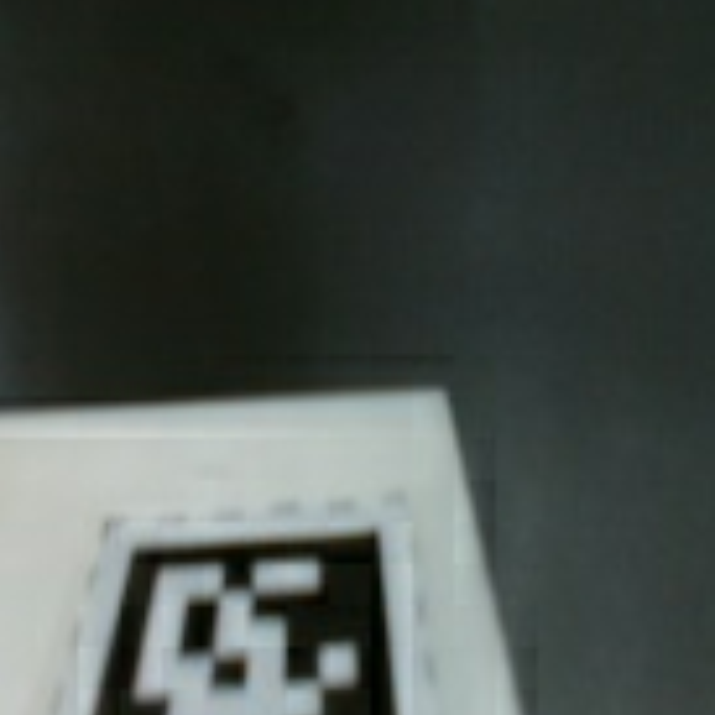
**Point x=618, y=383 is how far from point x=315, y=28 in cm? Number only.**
6.2

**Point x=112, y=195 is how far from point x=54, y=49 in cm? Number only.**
1.5

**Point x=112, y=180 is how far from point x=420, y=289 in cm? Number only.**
5.2

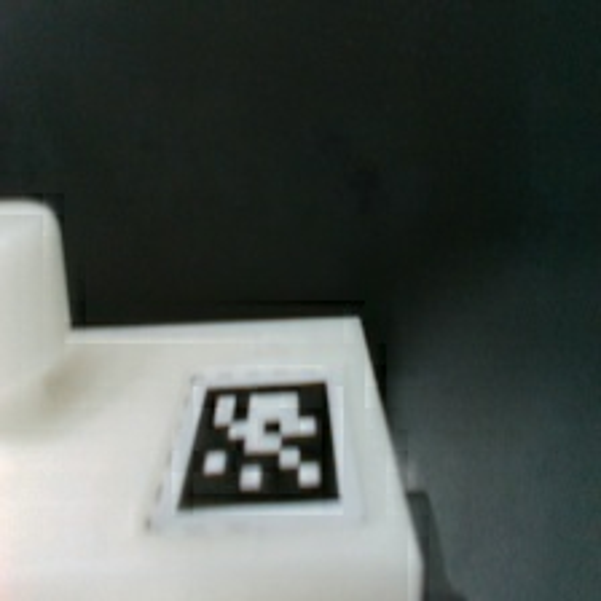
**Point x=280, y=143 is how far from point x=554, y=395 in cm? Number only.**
6.8

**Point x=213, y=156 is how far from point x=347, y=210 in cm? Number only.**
2.8

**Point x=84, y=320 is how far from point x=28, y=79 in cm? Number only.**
2.8

